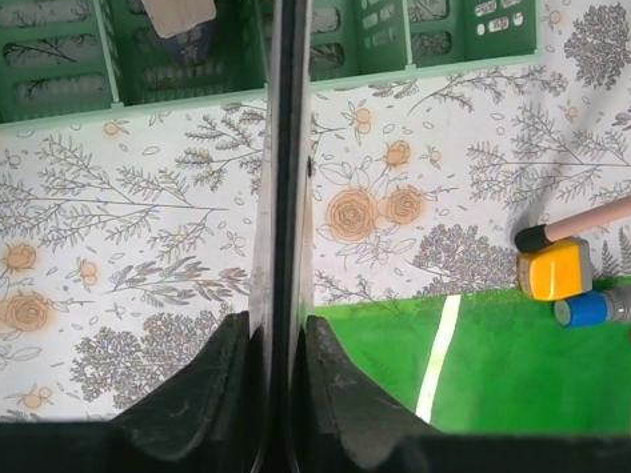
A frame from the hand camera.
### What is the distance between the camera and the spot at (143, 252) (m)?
about 0.396 m

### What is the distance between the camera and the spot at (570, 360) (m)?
about 0.504 m

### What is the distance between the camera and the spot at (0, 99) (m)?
about 0.350 m

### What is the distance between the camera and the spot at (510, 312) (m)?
about 0.479 m

